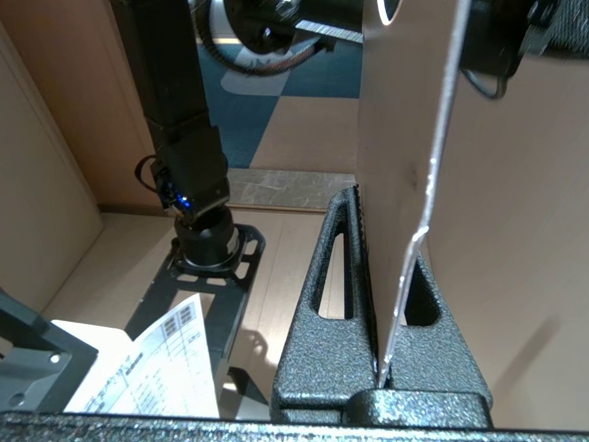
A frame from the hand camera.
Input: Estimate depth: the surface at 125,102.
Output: 126.6 centimetres.
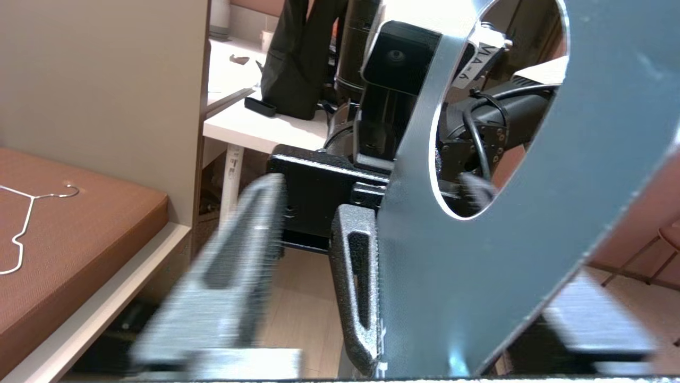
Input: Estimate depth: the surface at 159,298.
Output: 104.1 centimetres.
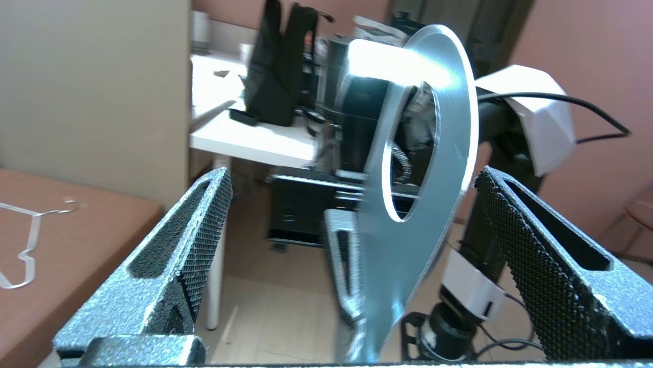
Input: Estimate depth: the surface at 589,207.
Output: 211.2 centimetres.
